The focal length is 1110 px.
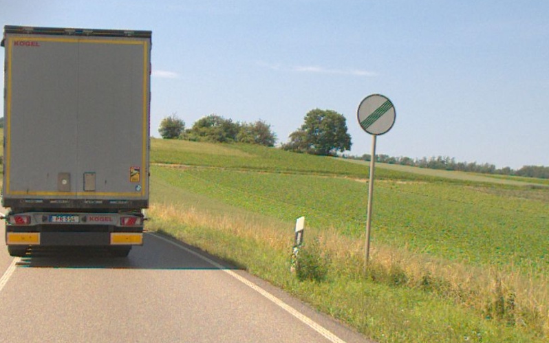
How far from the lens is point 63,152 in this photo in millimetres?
18401

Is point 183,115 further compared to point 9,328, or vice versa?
point 183,115

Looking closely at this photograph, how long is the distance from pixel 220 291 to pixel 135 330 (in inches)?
170

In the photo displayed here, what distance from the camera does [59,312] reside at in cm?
1267

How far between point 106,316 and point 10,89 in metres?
7.01

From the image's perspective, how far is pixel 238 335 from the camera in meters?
11.2

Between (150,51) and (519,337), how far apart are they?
11.7 meters

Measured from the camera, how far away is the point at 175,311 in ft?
42.7

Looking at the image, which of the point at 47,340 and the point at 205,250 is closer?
the point at 47,340

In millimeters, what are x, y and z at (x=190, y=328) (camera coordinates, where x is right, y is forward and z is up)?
(-886, 11641, -1578)

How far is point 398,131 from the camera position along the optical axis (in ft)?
55.6

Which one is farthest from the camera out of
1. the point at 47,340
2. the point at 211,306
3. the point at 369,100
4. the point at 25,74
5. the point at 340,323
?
the point at 25,74

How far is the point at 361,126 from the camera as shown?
54.1 feet

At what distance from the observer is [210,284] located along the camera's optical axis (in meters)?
16.5

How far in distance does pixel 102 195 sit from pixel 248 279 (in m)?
2.97

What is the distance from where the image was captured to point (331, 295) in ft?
46.7

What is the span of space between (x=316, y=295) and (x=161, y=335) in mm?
4004

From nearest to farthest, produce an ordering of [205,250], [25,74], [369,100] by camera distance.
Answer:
[369,100] → [25,74] → [205,250]

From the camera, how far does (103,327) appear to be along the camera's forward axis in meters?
11.3

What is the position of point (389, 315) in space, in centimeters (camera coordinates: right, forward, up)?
(124, 1227, -151)

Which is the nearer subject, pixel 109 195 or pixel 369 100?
pixel 369 100

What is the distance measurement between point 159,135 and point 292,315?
21.8 ft

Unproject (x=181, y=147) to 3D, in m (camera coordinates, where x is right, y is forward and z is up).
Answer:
(-1.58, 18.80, 0.38)
